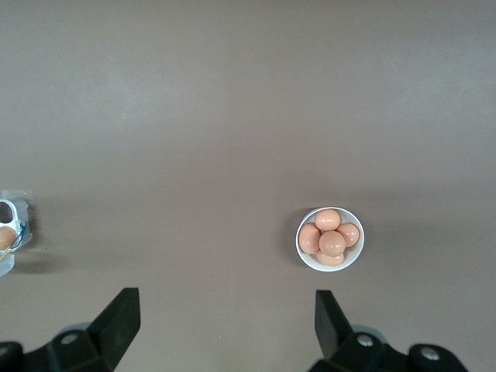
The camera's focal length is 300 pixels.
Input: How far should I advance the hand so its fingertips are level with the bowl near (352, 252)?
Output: Close to 35.6 cm.
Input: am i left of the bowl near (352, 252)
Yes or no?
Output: Yes.
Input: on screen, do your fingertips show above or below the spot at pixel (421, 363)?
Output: The fingertips appear above the spot at pixel (421, 363) in the image.
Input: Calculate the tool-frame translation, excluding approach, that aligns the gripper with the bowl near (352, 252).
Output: In the gripper's own frame, pointing the fingers straight at the bowl near (352, 252) calls for a shift of 19.5 cm right and 9.7 cm down.
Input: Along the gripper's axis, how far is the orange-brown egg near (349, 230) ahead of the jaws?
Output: Something like 35.0 cm.
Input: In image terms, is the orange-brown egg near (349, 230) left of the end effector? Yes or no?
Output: No.
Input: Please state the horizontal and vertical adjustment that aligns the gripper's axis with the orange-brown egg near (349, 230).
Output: It's 18.6 cm right and 5.7 cm down in the gripper's frame.
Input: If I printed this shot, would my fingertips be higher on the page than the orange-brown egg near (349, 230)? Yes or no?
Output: No.
